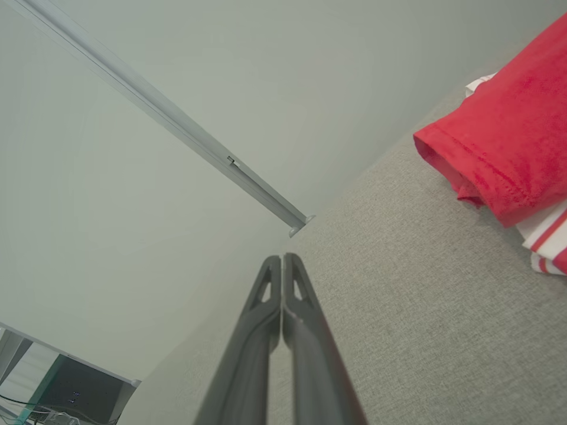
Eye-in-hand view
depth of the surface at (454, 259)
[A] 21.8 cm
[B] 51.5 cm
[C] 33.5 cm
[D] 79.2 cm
[A] 21.8 cm
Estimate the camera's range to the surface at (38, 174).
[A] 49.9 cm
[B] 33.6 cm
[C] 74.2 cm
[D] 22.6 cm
[C] 74.2 cm
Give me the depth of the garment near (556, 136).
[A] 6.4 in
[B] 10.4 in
[A] 6.4 in
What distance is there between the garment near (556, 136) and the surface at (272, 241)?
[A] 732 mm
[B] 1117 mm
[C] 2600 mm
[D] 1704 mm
[A] 732 mm
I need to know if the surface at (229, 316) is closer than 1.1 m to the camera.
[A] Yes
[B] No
[A] Yes
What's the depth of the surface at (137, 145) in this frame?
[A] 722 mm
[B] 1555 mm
[A] 722 mm
